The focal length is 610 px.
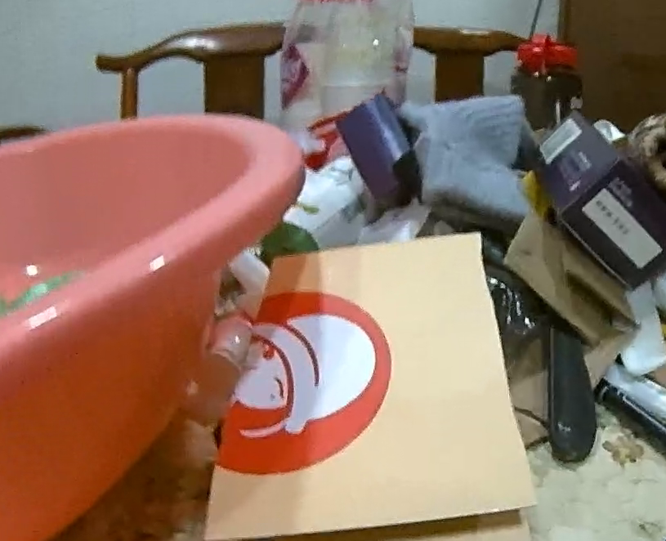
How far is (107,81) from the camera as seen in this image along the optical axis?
132.9 cm

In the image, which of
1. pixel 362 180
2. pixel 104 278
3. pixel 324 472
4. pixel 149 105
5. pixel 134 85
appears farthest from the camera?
pixel 149 105

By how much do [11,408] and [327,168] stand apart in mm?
332

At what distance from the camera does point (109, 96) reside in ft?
4.401

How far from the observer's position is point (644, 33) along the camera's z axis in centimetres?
109.2

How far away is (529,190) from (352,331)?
7.20 inches

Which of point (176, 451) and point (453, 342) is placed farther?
point (176, 451)

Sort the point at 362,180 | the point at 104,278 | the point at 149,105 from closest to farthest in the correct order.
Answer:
the point at 104,278 < the point at 362,180 < the point at 149,105

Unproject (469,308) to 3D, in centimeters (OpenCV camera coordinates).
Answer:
(4.2, 1.2, 18.8)

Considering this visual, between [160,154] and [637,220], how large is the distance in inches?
9.95

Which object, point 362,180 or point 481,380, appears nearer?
point 481,380

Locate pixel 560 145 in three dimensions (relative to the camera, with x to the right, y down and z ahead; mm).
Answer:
(128, -77, 336)

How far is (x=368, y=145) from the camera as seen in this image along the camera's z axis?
1.198 feet

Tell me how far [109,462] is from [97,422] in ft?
0.085

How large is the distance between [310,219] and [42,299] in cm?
27.1

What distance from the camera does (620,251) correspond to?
276 mm

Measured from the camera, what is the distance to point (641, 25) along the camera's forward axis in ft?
3.585

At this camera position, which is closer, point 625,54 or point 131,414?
point 131,414

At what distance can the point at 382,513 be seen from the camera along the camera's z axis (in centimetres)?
14.4

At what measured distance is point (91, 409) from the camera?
0.149 m

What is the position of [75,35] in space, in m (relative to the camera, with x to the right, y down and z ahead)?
(-0.630, -0.573, 1.290)

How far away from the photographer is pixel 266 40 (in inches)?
39.46

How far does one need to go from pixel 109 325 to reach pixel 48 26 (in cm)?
147.5
